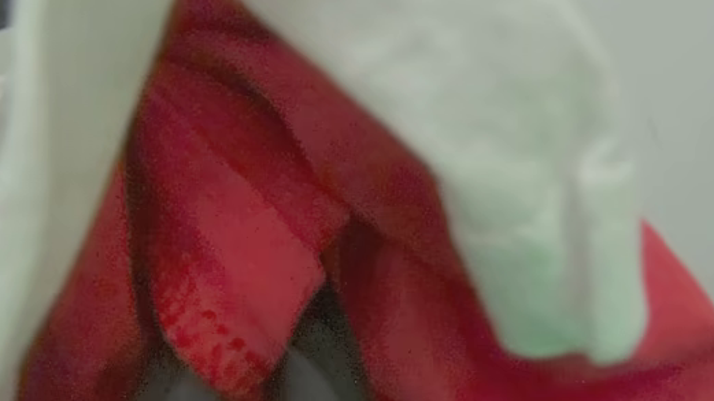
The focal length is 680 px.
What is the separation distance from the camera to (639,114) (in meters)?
0.631

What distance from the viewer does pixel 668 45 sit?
609 mm

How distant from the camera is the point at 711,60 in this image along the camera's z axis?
59.5cm

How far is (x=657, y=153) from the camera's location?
65.2 cm
